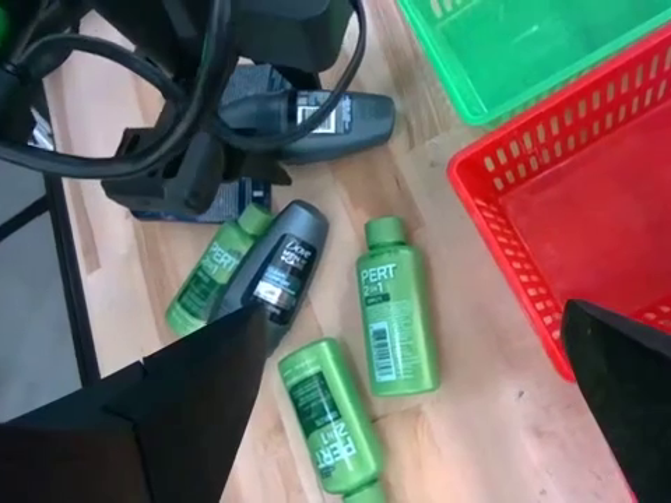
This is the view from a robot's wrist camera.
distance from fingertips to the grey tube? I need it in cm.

17.2 centimetres.

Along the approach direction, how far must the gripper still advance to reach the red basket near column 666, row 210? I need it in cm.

12.6 centimetres.

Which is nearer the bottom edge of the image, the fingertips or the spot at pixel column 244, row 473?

The spot at pixel column 244, row 473.

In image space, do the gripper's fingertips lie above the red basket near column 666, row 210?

No.

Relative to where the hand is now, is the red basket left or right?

Right.

